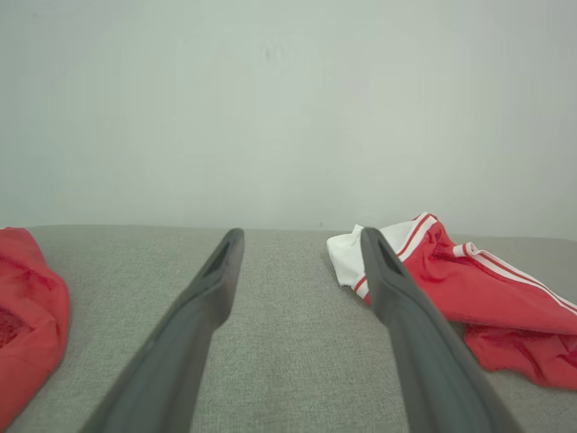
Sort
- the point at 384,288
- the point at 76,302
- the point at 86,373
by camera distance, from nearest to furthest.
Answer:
1. the point at 384,288
2. the point at 86,373
3. the point at 76,302

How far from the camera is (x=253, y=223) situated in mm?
658

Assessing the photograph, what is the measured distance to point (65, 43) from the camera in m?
0.475

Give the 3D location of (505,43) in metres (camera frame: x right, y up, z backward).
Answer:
(0.441, 0.351, -0.561)

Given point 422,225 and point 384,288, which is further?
point 422,225

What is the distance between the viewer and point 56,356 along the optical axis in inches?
8.05

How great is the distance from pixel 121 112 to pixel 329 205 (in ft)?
1.458

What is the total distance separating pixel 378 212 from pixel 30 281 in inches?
24.35

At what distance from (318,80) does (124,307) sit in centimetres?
48.5

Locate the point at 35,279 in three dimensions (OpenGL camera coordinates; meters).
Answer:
(-0.217, -0.055, -0.255)

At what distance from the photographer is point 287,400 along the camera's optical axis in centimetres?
20.2

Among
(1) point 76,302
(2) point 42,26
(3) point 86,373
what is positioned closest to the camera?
(3) point 86,373

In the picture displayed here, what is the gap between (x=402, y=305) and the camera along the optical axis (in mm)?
73

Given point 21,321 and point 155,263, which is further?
point 155,263

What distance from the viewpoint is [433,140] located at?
2.066 ft

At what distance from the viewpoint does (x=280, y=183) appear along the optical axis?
626 mm

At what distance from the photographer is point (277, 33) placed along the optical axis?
50.8 centimetres

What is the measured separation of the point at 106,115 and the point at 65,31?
139 mm

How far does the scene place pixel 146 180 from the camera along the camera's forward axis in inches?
23.14

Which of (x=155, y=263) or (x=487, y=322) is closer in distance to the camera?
(x=487, y=322)

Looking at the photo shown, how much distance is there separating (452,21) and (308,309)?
60.0 centimetres

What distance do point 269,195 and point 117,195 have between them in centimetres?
30.2

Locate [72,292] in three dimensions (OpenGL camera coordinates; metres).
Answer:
(-0.197, -0.070, -0.274)
